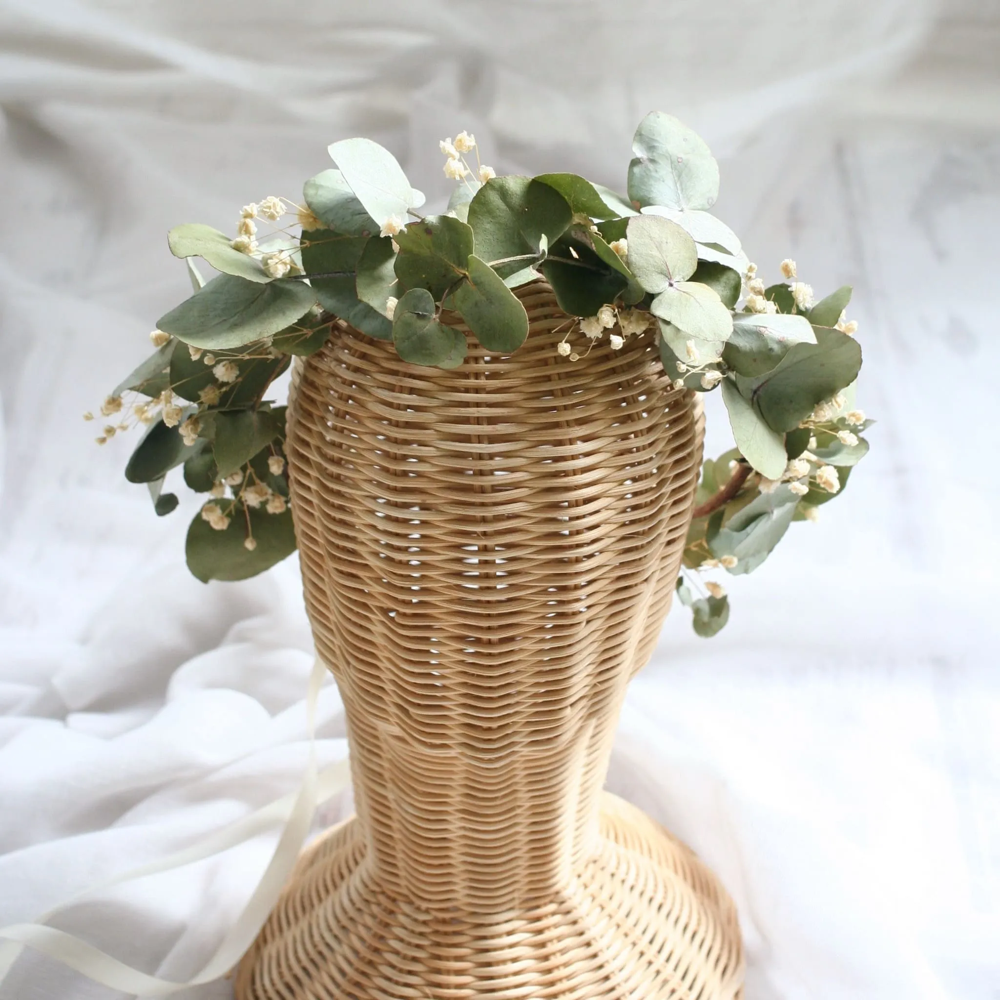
[request] Tell me the width of the woven rattan head at [488, 587] in the real world.
1. 22.9 centimeters 2. 14.2 centimeters
[reply] 2.
[request] What's the biggest dimension of the eucalyptus leaf at [236, 312]?
1. 3.7 centimeters 2. 5.8 centimeters
[reply] 2.
